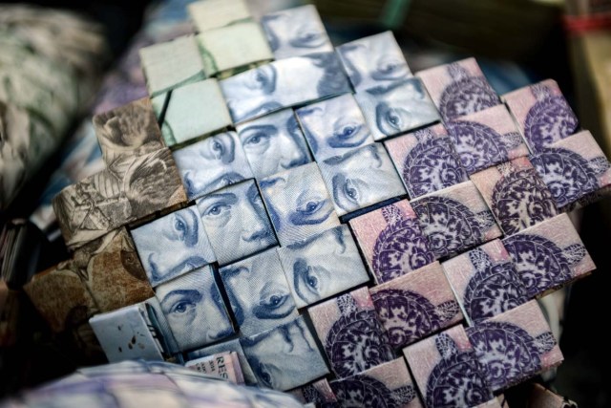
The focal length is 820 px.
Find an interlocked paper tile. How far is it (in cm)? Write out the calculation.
Pixel: (118, 197)
Opposite edges: (59, 223), (178, 171)
Apparent size = sqrt((178 - 59)**2 + (223 - 171)**2) = 130 px
Real size ~ 3.4 cm
Depth = focal length * real size / apparent size = 820 * 3.4 / 130 = 21.4 cm
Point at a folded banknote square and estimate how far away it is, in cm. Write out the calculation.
Pixel: (323, 266)
Opposite edges: (286, 279), (358, 251)
Apparent size = sqrt((358 - 286)**2 + (279 - 251)**2) = 77 px
Real size ~ 2.0 cm
Depth = focal length * real size / apparent size = 820 * 2.0 / 77 = 21.3 cm
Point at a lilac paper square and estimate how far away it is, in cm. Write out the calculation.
Pixel: (415, 305)
Opposite edges: (380, 319), (451, 290)
Apparent size = sqrt((451 - 380)**2 + (319 - 290)**2) = 77 px
Real size ~ 2.0 cm
Depth = focal length * real size / apparent size = 820 * 2.0 / 77 = 21.3 cm
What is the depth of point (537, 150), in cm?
23.0
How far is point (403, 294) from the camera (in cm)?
21.3
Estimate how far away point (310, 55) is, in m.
0.236
